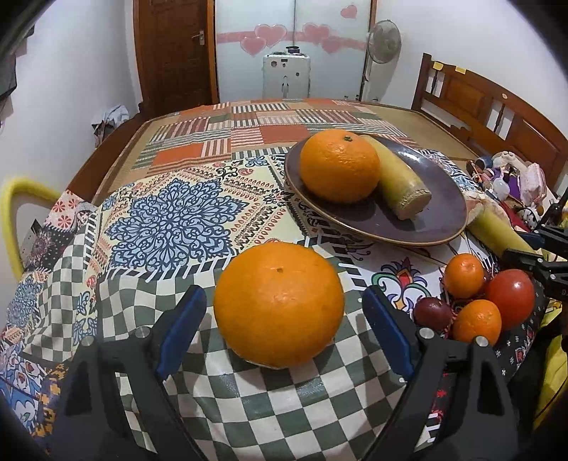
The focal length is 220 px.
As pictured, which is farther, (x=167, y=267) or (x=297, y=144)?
(x=297, y=144)

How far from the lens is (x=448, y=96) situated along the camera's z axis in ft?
3.155

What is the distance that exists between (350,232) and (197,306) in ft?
0.423

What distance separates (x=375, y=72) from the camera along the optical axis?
1.565 m

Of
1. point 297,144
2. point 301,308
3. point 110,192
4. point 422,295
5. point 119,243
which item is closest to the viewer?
point 301,308

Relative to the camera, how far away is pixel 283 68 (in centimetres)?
133.3

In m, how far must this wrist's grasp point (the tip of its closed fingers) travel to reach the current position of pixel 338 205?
0.078

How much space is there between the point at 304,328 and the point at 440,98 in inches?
68.76

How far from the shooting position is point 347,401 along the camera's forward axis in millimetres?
86

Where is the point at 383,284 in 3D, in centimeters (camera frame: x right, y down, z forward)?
(7.0, 4.0, 13.9)

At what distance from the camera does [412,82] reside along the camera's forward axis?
49.61 inches

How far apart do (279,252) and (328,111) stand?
1091 mm

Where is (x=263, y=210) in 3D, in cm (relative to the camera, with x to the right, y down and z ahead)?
(-1.8, -1.6, 19.2)

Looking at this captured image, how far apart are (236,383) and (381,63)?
6.847 ft

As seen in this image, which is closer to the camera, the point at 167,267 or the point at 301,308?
the point at 301,308

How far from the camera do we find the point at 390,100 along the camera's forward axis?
160.7 centimetres

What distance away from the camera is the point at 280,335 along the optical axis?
8.1 cm

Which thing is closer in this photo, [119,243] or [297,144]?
[119,243]

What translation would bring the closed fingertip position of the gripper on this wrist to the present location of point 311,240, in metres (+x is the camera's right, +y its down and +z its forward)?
(0.021, -0.025, 0.038)

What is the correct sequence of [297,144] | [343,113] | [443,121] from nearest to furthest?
[297,144]
[343,113]
[443,121]

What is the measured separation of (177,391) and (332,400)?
3.30 inches

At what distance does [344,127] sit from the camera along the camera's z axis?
0.826 meters

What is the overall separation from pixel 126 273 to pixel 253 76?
2.068m

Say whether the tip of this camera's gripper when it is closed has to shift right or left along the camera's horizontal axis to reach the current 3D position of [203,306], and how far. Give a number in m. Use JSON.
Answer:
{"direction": "left", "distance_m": 0.042}

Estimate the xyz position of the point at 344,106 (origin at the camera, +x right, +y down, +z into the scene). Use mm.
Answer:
(343, -707, 1087)

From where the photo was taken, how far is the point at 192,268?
0.487 ft

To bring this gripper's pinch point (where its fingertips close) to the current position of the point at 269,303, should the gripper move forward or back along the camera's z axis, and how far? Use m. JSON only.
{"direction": "back", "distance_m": 0.045}
